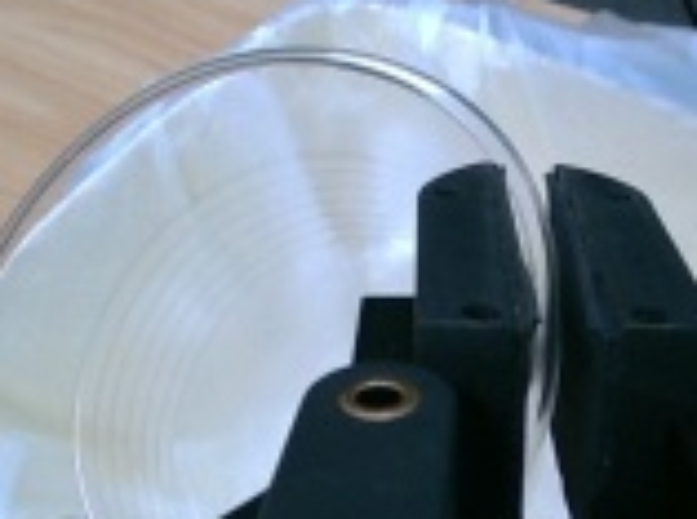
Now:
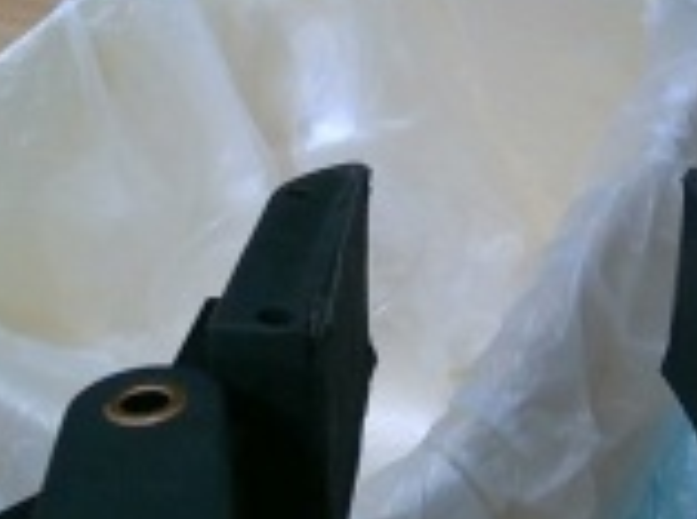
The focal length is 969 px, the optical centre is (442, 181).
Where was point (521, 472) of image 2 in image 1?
out of view
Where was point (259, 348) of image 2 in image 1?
on the gripper
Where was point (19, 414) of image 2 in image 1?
out of view
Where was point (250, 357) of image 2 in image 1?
on the gripper
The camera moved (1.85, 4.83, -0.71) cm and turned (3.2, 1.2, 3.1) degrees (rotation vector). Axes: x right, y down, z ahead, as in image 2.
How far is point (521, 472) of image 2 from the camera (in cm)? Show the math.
Match in image 1: out of view, so can't triangulate
Estimated depth: about 14.2 cm
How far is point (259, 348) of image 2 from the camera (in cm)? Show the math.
Match in image 1: it moves with the camera, so can't triangulate
Estimated depth: about 7.2 cm
